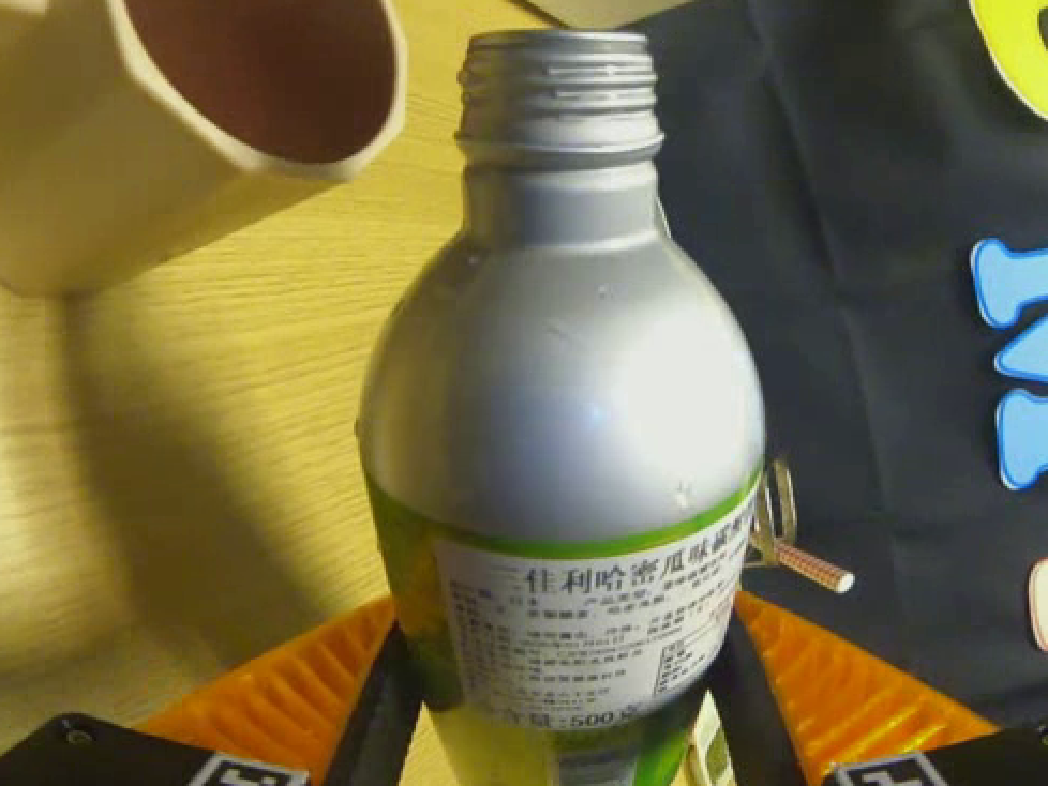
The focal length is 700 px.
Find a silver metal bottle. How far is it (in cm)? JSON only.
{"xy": [564, 425], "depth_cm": 8.2}
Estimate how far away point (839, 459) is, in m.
0.761
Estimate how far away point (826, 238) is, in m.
0.744
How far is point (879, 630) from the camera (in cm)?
75.0
